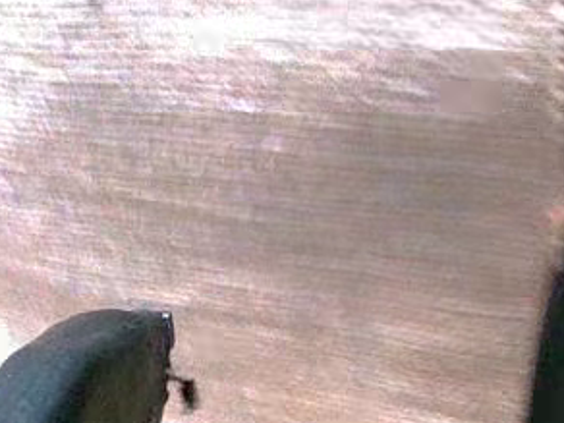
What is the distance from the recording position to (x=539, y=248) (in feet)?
0.314

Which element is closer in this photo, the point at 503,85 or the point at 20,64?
the point at 503,85

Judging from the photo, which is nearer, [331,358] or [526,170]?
[526,170]

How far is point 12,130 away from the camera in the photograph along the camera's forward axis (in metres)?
0.127

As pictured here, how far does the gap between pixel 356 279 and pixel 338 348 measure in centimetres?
1.6

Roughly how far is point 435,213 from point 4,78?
0.222 feet

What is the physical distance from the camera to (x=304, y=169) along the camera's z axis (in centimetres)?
10.1

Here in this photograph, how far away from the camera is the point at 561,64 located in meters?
0.082

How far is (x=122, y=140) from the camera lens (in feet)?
0.375

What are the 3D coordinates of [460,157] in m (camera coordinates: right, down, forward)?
(0.021, -0.006, 0.091)

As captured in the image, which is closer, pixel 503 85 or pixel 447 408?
pixel 503 85

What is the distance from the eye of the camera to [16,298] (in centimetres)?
14.8

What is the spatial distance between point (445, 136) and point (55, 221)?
0.237ft

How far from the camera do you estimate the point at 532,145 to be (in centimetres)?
8.8

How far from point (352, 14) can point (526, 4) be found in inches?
0.75

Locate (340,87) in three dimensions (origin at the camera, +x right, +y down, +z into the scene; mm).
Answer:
(7, -14, 91)

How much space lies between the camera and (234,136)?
104 mm

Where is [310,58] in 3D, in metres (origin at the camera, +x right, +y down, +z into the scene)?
(0.003, -0.018, 0.092)

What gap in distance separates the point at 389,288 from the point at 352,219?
0.041 feet

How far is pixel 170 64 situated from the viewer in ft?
0.339
